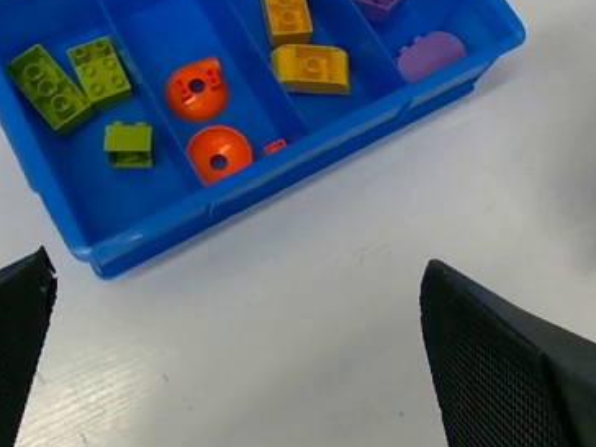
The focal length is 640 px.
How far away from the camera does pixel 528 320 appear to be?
109 millimetres

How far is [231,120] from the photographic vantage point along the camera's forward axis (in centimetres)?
48.8

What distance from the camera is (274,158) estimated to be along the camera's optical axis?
0.400 m

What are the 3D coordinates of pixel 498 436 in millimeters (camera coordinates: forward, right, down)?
(104, 31, 33)

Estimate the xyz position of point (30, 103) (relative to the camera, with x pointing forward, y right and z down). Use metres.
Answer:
(0.451, -0.195, -0.087)

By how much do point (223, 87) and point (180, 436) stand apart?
0.252 metres

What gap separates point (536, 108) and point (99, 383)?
0.407 meters

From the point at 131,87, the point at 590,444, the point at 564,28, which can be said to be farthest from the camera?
the point at 564,28

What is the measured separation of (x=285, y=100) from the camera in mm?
444

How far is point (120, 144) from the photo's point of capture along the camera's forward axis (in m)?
0.435

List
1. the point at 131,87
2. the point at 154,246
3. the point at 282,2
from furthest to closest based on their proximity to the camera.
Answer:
1. the point at 282,2
2. the point at 131,87
3. the point at 154,246

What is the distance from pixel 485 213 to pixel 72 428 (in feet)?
1.110

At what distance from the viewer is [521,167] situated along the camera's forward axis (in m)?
0.526

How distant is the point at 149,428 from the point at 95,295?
97mm

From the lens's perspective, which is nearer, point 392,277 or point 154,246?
point 154,246

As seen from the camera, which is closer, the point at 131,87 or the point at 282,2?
the point at 131,87

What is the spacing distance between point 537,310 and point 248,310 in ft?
0.716

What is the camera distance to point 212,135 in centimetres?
46.5

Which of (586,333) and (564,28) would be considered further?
(564,28)

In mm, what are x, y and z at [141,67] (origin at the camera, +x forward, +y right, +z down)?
(486, -122, -121)

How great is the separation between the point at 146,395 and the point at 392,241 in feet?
0.685

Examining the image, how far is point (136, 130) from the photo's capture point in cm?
43.9

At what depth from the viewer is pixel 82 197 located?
452 millimetres
